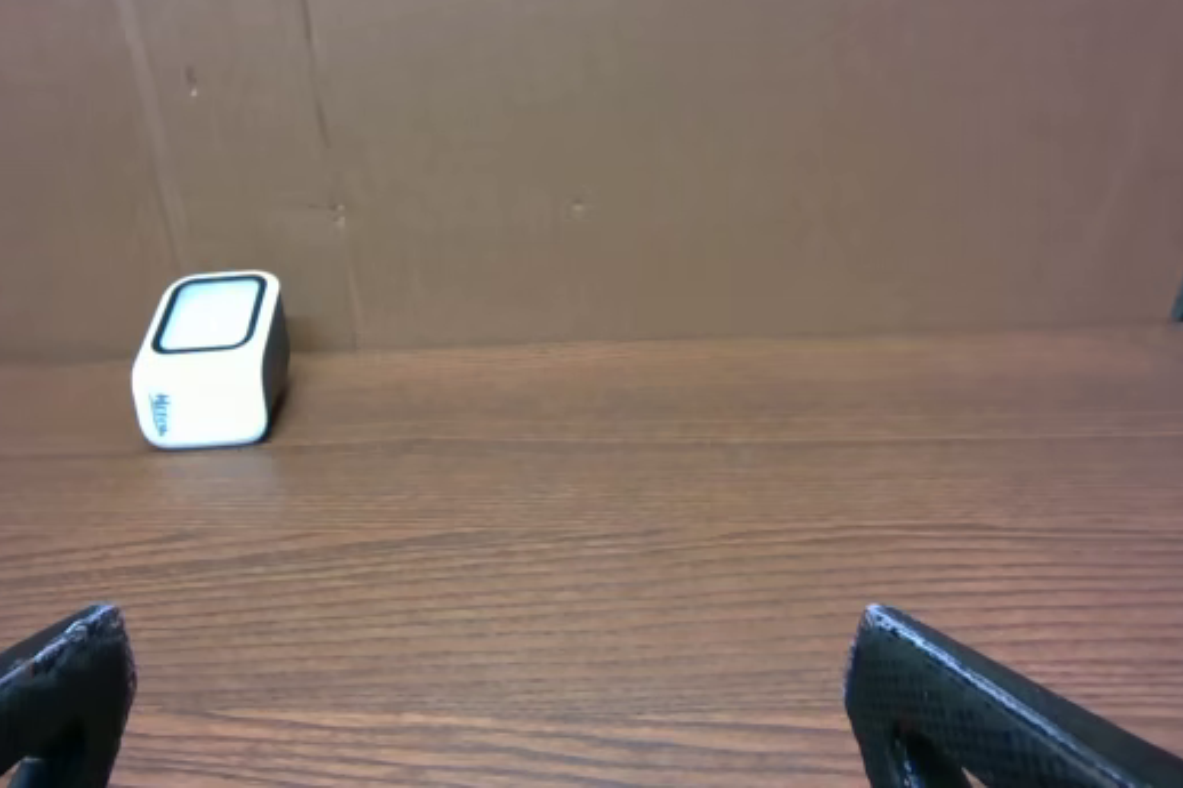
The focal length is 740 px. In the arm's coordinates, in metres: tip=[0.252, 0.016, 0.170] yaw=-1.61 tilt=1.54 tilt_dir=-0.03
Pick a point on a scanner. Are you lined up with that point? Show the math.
Scanner: at (208, 359)
Where the gripper would land if it went straight down: below the picture
Gap right in the picture ≈ -0.200 m
Gap up in the picture ≈ 0.380 m
Picture right, in the arm's axes = (cos(yaw), sin(yaw)) = (cos(-1.61), sin(-1.61)) = (-0.039, -0.999)
Picture up, in the arm's axes = (-sin(yaw), cos(yaw)) = (0.999, -0.039)
Move = gap right · picture right + gap up · picture up = -0.200 · (-0.039, -0.999) + 0.380 · (0.999, -0.039) = (0.387, 0.185) m
Goal = tip + move = (0.252, 0.016) + (0.387, 0.185) = (0.639, 0.201) m
Distance to move = √(0.387² + 0.185²) = 0.429 m
Lined up (within 0.02 m)? 0.429 ≥ 0.02, so no
